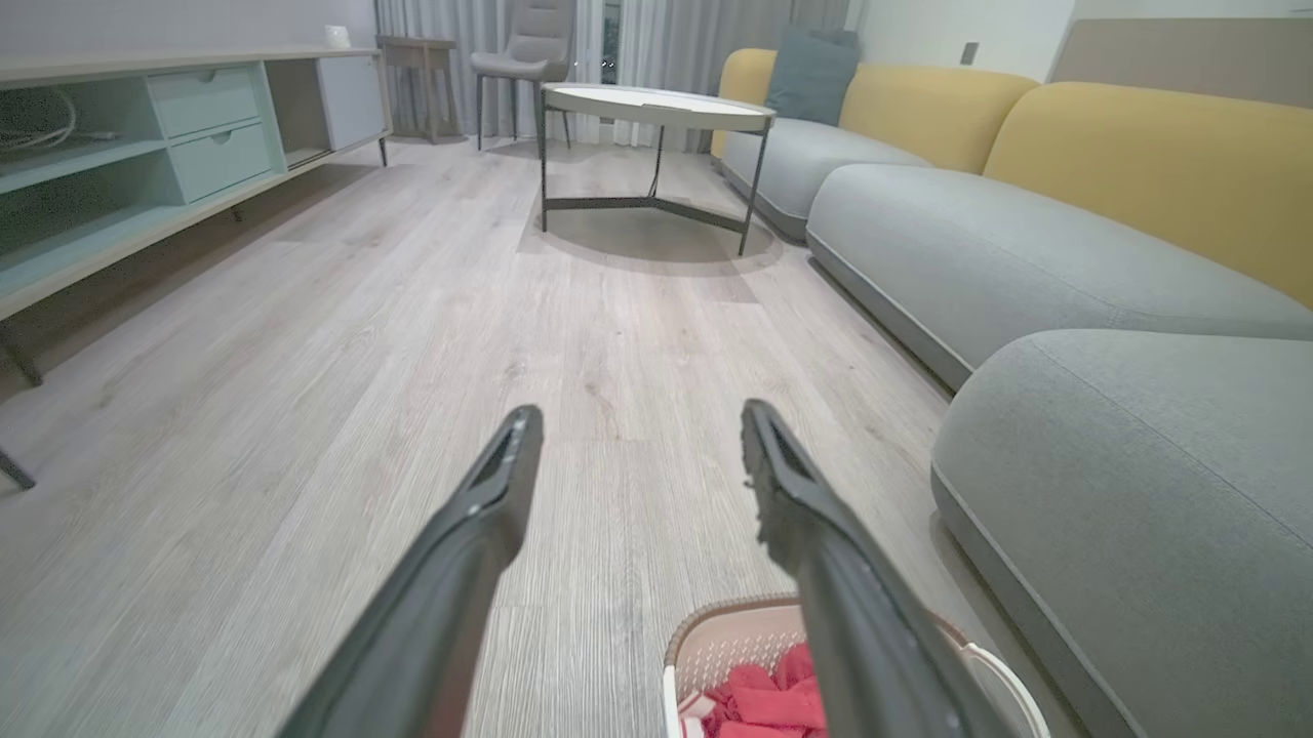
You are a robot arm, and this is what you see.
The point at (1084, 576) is 19 centimetres above the floor.
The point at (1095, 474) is 27 centimetres above the floor.
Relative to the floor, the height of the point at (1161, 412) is 35 centimetres.
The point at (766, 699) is 8 centimetres above the floor.
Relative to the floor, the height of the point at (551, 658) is 0 centimetres.
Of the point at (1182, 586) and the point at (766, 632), the point at (766, 632) is lower.
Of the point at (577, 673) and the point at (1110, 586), the point at (577, 673) is lower.
